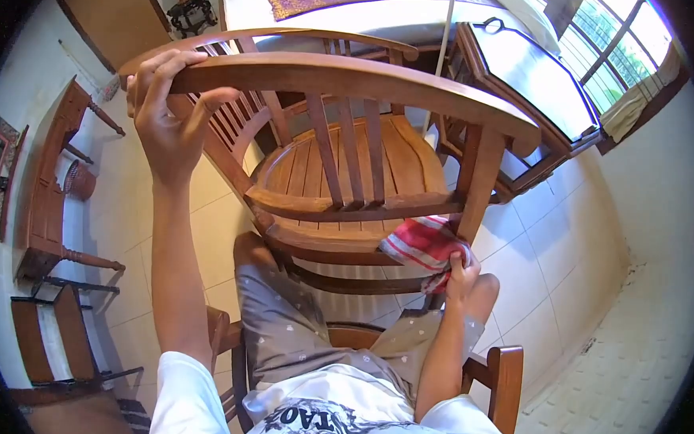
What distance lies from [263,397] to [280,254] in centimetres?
34.4

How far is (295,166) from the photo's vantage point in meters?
0.629

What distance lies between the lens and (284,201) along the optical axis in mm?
373

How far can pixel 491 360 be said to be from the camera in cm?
32.2

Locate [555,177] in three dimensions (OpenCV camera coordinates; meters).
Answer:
(1.163, -0.224, 0.973)

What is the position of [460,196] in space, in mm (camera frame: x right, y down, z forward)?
(164, -29, 324)

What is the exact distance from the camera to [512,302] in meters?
0.881

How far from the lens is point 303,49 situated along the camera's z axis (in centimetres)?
55.8

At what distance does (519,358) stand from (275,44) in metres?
0.930

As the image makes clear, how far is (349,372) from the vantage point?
1.229 ft

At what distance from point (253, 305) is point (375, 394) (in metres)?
0.295

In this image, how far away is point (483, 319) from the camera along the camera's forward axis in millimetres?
434

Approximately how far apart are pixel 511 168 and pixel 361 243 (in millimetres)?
629

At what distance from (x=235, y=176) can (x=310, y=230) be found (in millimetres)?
178

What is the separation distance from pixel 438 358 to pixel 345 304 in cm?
59.0

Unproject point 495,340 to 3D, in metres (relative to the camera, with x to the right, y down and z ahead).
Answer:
(0.664, 0.542, 0.827)

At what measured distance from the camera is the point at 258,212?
45.6 centimetres

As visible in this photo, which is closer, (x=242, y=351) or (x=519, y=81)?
(x=242, y=351)

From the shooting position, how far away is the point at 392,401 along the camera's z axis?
34.6 centimetres
